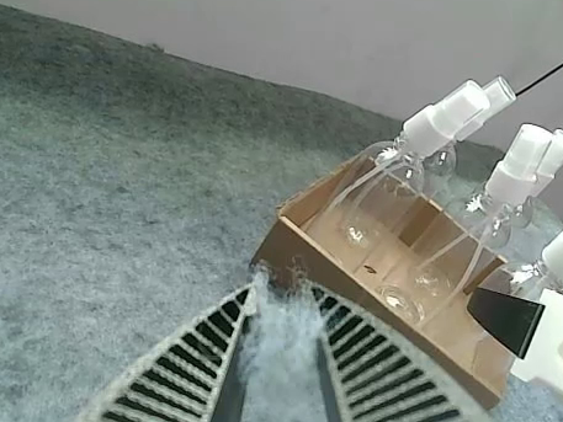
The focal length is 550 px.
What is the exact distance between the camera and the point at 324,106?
1.909 ft

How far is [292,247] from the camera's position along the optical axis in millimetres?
311

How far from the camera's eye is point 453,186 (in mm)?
593

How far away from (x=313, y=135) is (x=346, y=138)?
0.05m

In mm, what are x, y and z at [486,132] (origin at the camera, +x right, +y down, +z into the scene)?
(261, -101, 707)

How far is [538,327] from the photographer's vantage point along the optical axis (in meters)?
0.23

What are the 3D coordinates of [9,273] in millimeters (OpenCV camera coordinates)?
(-119, 28, 248)

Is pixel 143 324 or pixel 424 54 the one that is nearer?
pixel 143 324

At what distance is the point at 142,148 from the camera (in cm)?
36.8

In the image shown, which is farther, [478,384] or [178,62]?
[178,62]

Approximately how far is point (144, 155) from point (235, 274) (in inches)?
4.15

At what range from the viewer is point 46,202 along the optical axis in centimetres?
29.0

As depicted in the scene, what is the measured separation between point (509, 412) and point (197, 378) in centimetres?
30.6

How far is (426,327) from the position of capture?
367 mm

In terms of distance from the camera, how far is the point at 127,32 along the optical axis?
0.45 meters

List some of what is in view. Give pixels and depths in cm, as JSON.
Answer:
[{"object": "box", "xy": [308, 245], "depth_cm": 30.6}]

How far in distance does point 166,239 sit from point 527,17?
49.2 cm

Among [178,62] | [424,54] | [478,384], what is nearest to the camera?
[478,384]
